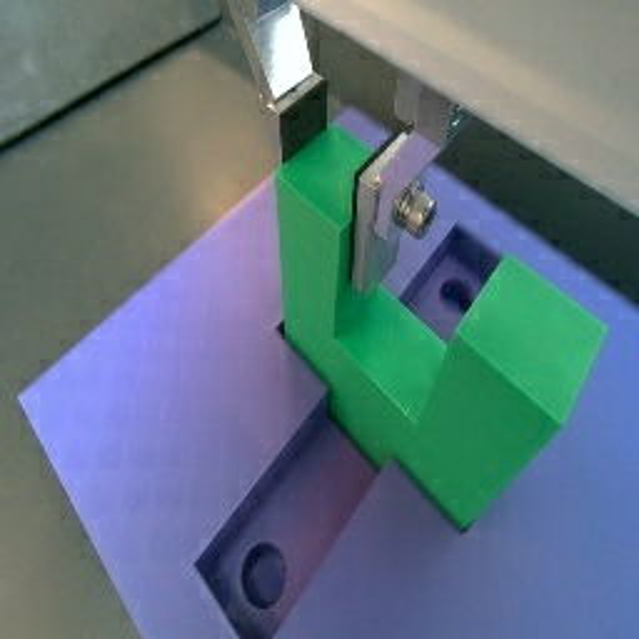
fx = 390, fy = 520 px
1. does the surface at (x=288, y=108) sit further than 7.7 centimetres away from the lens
yes
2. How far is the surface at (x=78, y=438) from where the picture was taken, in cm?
approx. 16.2 centimetres
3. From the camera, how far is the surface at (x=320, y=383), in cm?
approx. 17.5 centimetres
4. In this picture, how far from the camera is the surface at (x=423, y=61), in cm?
approx. 7.5 centimetres
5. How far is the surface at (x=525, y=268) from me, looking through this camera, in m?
approx. 0.117 metres
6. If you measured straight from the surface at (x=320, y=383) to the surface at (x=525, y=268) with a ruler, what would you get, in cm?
approx. 9.1 centimetres
